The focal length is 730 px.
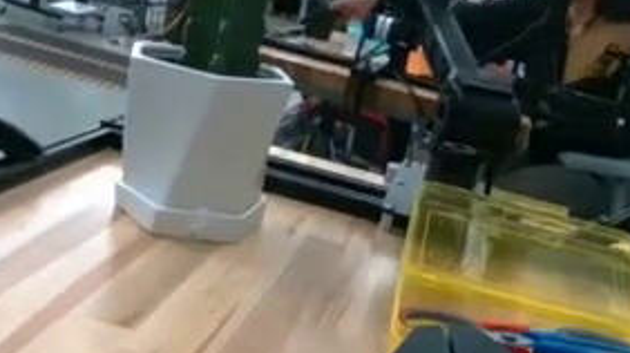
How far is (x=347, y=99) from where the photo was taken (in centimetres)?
184.4

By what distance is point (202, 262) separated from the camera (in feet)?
1.930

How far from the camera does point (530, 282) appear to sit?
63.2cm

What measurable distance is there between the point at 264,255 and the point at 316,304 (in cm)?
8.9

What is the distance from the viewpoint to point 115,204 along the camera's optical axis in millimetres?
669

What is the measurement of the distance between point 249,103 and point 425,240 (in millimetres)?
205

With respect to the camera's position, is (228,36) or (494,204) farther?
(494,204)

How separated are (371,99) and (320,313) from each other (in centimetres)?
133.0

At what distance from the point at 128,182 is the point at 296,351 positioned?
0.246 meters

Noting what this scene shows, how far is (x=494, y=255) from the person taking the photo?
26.31 inches

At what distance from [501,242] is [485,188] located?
107 millimetres

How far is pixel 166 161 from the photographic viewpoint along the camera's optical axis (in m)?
0.613

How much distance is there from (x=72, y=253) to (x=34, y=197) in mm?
110

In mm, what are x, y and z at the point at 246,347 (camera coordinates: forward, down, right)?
(478, 113, -44)

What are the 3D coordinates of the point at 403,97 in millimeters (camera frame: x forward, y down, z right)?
(1809, -195, 223)

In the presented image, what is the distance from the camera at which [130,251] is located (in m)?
0.583

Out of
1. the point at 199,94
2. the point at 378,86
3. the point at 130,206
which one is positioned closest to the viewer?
the point at 199,94

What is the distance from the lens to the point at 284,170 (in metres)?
0.836

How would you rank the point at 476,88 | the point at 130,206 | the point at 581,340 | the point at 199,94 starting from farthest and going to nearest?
the point at 476,88, the point at 130,206, the point at 199,94, the point at 581,340

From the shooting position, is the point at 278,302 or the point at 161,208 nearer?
the point at 278,302

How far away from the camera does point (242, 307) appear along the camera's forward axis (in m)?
0.529

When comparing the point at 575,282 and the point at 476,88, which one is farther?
the point at 476,88

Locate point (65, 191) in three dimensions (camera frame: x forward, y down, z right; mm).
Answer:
(674, 14, -221)
